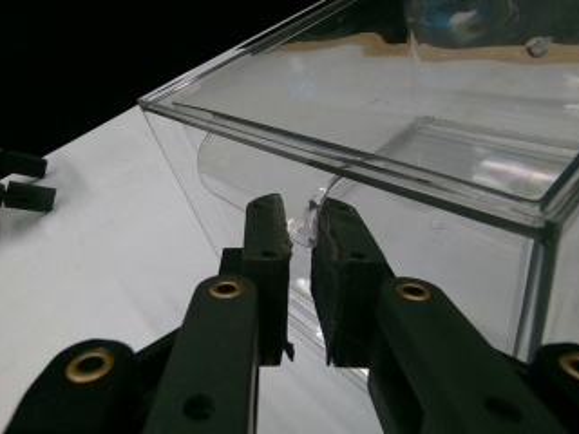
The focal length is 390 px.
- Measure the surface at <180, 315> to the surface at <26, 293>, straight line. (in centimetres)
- I'd say 14.1cm.
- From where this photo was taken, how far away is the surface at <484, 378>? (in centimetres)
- Depth: 5.3cm.
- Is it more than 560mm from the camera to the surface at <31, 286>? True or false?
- false
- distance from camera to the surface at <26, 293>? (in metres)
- Depth: 0.274m.
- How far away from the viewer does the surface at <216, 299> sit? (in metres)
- It's roughly 0.067m from the lens.
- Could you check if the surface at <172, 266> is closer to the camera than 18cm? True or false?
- false
